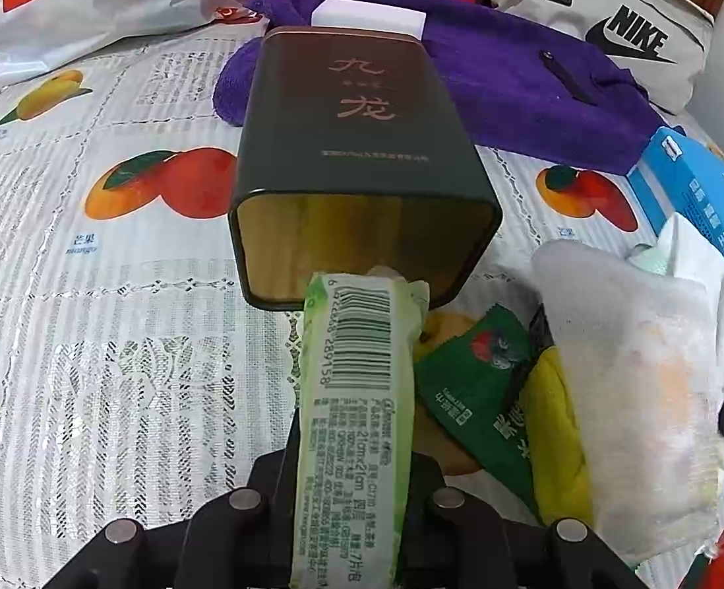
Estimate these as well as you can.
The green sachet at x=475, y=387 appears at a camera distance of 5.6 inches.
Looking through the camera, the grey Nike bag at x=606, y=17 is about 12.2 inches away.
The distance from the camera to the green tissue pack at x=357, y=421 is 3.1 inches.
